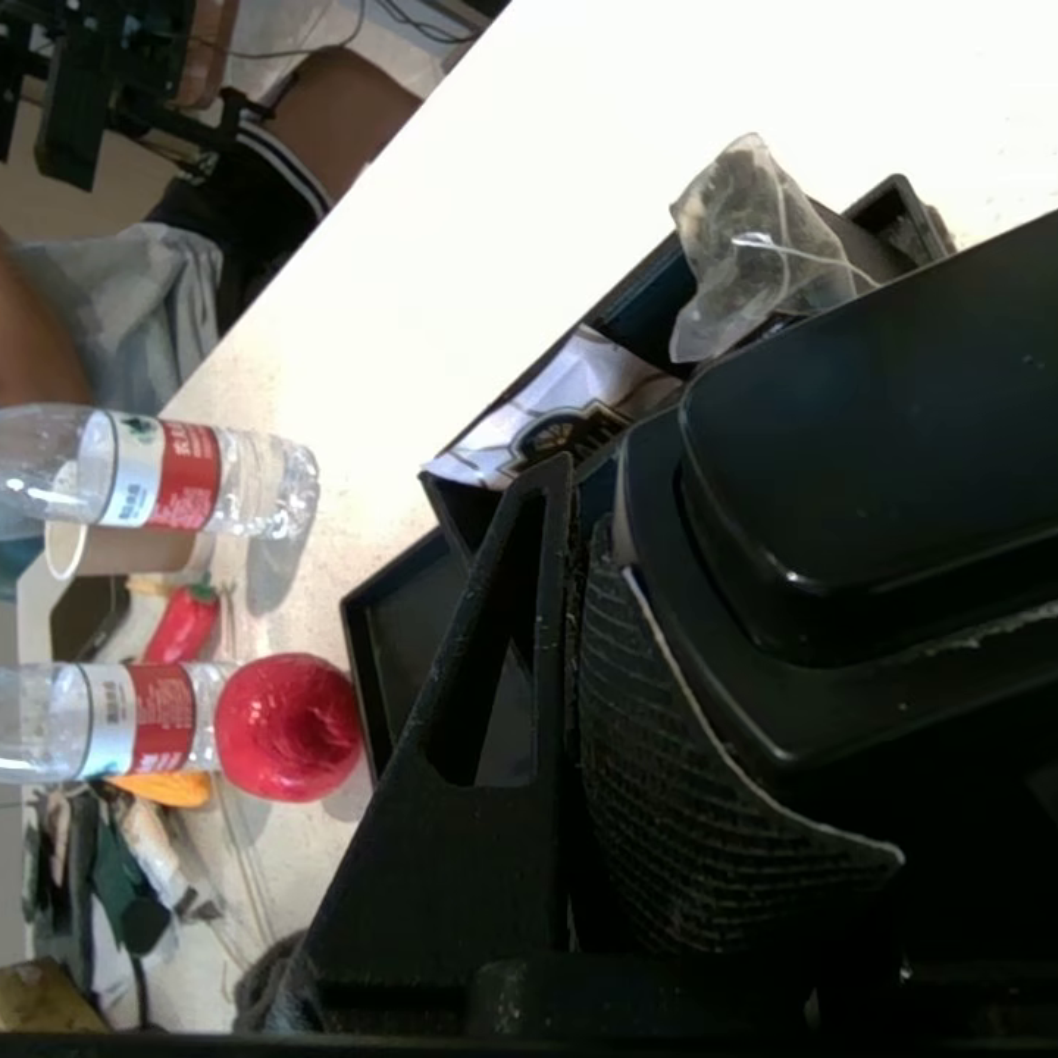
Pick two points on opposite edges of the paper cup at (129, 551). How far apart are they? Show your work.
Real size ≈ 10.8 cm
Endpoints: (44, 551), (210, 551)
Size in pixels = 210 - 44 = 166 px
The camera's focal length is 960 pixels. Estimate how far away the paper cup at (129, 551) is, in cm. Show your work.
Distance = focal length × real size / size in pixels = 960 × 10.8 / 166 = 62.5 cm
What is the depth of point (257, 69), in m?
1.114
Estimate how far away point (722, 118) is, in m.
0.377
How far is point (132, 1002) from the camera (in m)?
0.710
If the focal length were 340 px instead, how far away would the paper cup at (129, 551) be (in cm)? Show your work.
Distance = focal length × real size / size in pixels = 340 × 10.8 / 166 = 22.1 cm
